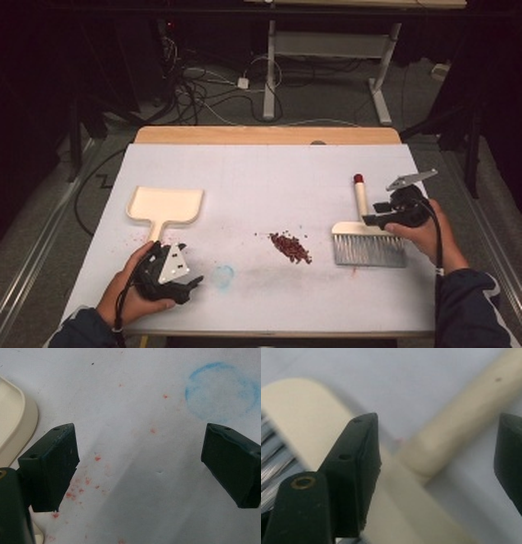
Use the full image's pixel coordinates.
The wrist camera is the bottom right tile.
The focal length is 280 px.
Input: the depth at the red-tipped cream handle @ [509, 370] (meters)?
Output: 0.13 m
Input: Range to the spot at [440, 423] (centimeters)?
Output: 13 cm
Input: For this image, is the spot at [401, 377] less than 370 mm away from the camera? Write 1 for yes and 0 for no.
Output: 1
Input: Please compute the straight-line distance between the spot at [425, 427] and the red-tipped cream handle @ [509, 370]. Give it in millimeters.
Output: 52 mm
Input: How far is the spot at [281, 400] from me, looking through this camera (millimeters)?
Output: 133 mm
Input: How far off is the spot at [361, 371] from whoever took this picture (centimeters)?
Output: 16 cm
